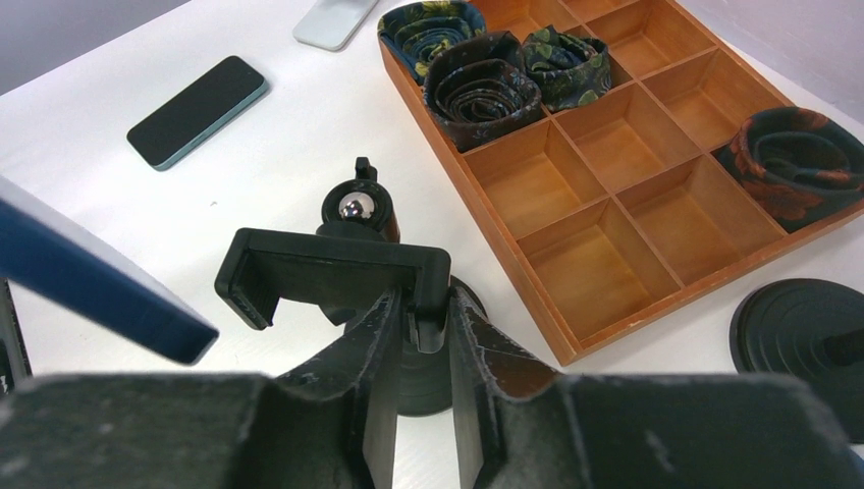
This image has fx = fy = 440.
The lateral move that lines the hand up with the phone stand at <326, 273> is 32 mm left.
